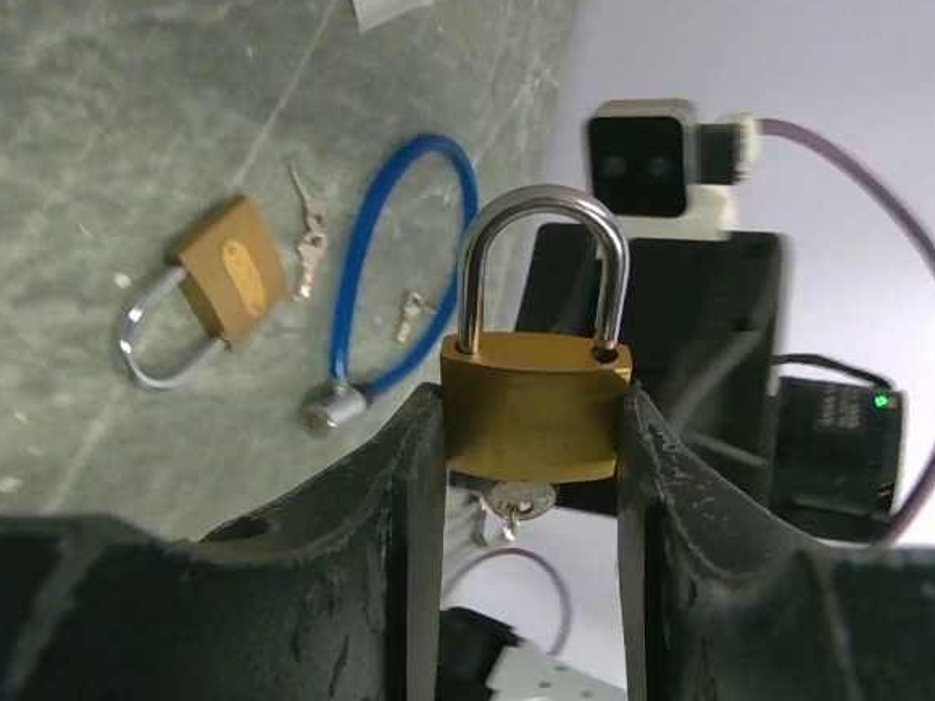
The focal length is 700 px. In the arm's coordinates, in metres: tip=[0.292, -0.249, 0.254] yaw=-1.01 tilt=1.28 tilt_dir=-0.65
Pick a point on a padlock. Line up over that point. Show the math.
Padlock: pixel (536, 385)
Spot straight below the gripper: left of the picture
Error right in the picture ≈ -0.011 m (as if seen from straight overhead; perspective puts the point's pixel right of the landing spot)
Error up in the picture ≈ 0.011 m
Picture right, in the arm's axes = (cos(yaw), sin(yaw)) = (cos(-1.01), sin(-1.01)) = (0.532, -0.847)
Picture up, in the arm's axes = (-sin(yaw), cos(yaw)) = (0.847, 0.532)
Move = error right × picture right + error up × picture up = -0.011 × (0.532, -0.847) + 0.011 × (0.847, 0.532) = (0.003, 0.015) m
Target = tip + move = (0.292, -0.249) + (0.003, 0.015) = (0.295, -0.234) m
Distance to move = √(0.003² + 0.015²) = 0.015 m
Lined up before the move (within 0.02 m)? 0.015 < 0.02, so yes
